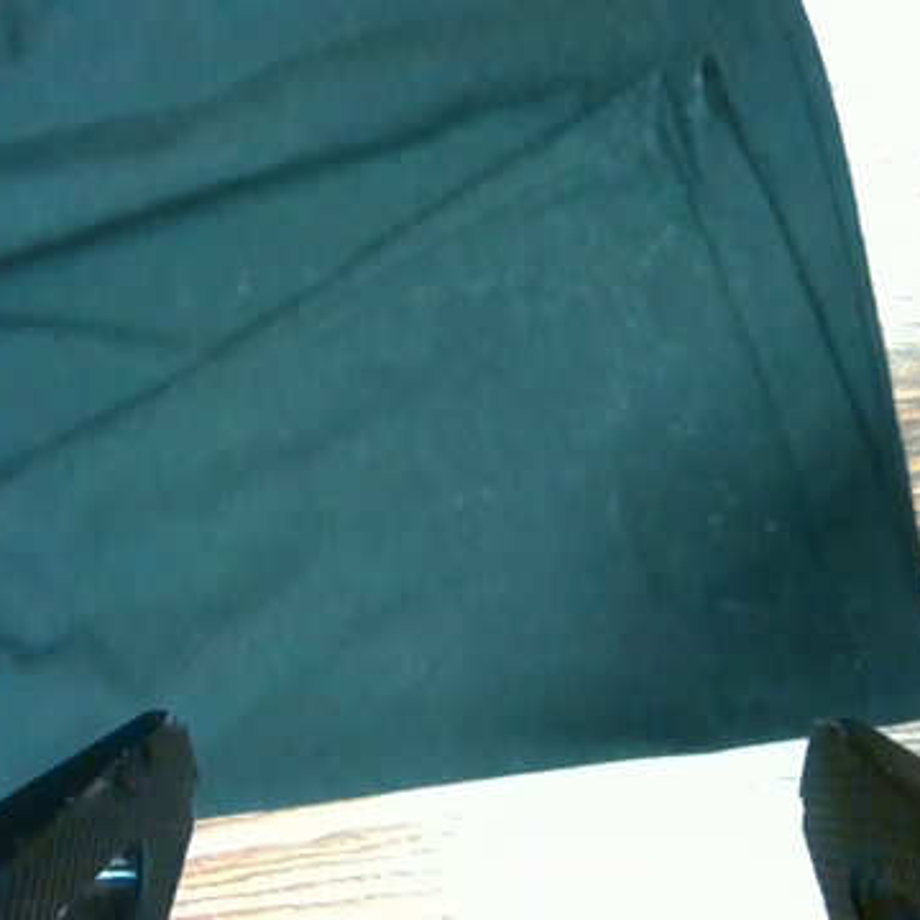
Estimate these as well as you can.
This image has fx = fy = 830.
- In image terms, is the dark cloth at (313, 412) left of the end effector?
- Yes.
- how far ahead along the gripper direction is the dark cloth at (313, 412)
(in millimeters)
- About 163 millimeters, forward only.
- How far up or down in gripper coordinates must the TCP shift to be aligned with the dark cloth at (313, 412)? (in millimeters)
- The gripper should go 21 millimeters down.
